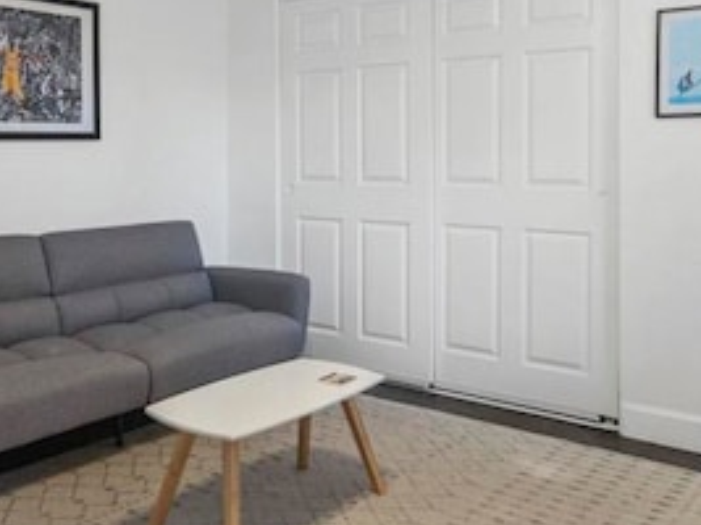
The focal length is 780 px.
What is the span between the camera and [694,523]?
2903 millimetres

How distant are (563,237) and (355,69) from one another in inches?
57.8

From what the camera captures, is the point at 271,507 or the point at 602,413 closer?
the point at 271,507

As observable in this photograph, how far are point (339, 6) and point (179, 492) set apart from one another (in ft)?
9.16

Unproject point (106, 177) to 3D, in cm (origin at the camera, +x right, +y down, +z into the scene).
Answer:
(-133, -47, 411)

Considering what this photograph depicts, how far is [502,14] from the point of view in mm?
3918

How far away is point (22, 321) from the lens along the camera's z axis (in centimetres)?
337

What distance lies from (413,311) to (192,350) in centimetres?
142

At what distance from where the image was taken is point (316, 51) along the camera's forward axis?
14.8 feet

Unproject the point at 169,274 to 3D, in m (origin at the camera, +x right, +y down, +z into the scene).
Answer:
(-0.99, 0.06, 4.18)

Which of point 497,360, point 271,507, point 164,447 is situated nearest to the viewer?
point 271,507

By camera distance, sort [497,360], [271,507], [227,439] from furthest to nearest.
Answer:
[497,360] > [271,507] > [227,439]

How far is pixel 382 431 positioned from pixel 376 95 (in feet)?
5.96

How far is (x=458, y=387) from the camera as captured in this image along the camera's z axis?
168 inches

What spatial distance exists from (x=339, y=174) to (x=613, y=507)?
2.28 m

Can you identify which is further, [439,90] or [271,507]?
[439,90]

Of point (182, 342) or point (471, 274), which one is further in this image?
point (471, 274)

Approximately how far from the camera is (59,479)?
120 inches

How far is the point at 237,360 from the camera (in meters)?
3.55

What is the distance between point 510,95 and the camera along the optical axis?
3.94 metres

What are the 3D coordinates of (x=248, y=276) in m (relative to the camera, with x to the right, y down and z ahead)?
(-0.56, 0.07, 4.17)

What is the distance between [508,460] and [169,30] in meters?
2.93

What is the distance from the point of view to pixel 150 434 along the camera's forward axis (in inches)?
141
